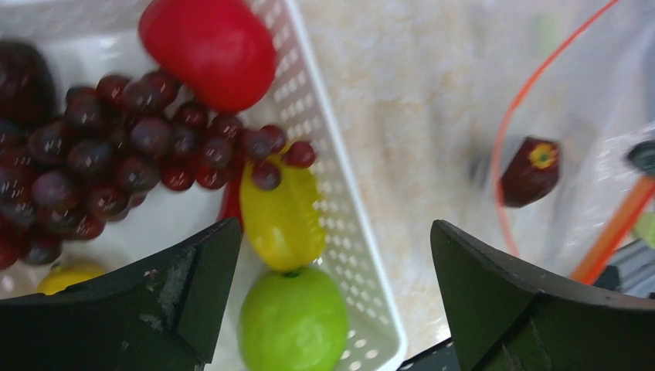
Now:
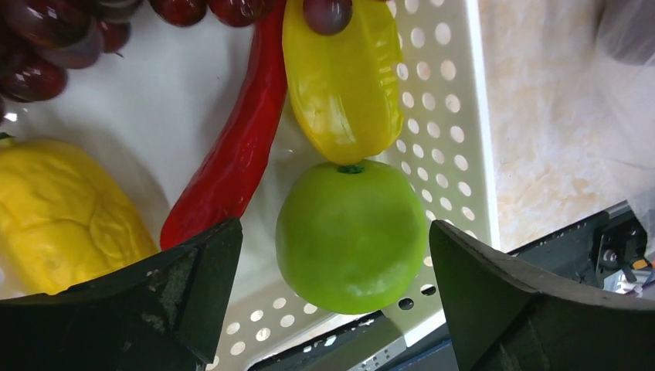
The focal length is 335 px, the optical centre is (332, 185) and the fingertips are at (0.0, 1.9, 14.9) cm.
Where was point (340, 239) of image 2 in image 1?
[280, 326]
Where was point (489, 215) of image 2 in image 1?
[388, 302]
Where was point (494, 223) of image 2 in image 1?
[394, 309]
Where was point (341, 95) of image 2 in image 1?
[278, 225]
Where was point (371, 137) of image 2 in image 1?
[302, 251]
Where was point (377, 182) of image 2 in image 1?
[306, 283]
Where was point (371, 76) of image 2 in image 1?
[297, 212]
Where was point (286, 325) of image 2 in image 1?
out of view
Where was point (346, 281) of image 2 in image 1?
[285, 357]
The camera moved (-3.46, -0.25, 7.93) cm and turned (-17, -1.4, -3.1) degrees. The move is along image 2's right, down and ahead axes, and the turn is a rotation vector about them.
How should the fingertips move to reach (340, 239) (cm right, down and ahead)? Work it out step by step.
In image 1: (280, 326)
Lens distortion: small
With the camera's turn undone = (280, 326) rotated by (17, 1.4, 3.1) degrees = (287, 216)
Shift in x = 287 - 340 = -53 px
Pixels from centre = 287 - 332 = -45 px
Depth = (focal length * move right - pixels from centre * move ahead) / shift = (335 * (-3.46) - (-45) * 7.93) / (-53) = (-1159.1 - (-356.85)) / (-53) = -802.25 / (-53) = 15.1 cm
Right of the camera = (x - centre x) * depth / focal length = (340 - 332) * 15.1 / 335 = 0.4 cm
Down from the camera = (y - centre y) * depth / focal length = (239 - 185) * 15.1 / 335 = 2.4 cm
Offset = (right, down, depth) - fingertips = (0.4, 2.4, 15.1) - (0.0, 1.9, 14.9) = (0.4, 0.5, 0.2) cm
Between the fingers? yes
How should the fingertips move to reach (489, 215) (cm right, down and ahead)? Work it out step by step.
In image 1: (388, 302)
Lens distortion: small
With the camera's turn undone = (388, 302) rotated by (17, 1.4, 3.1) degrees = (390, 201)
Shift in x = 390 - 489 = -99 px
Pixels from centre = 390 - 332 = 58 px
Depth = (focal length * move right - pixels from centre * move ahead) / shift = (335 * (-3.46) - 58 * 7.93) / (-99) = (-1159.1 - 459.94) / (-99) = -1619.04 / (-99) = 16.4 cm
Right of the camera = (x - centre x) * depth / focal length = (489 - 332) * 16.4 / 335 = 7.7 cm
Down from the camera = (y - centre y) * depth / focal length = (215 - 185) * 16.4 / 335 = 1.5 cm
Offset = (right, down, depth) - fingertips = (7.7, 1.5, 16.4) - (0.0, 1.9, 14.9) = (7.7, -0.4, 1.5) cm
Between the fingers? no
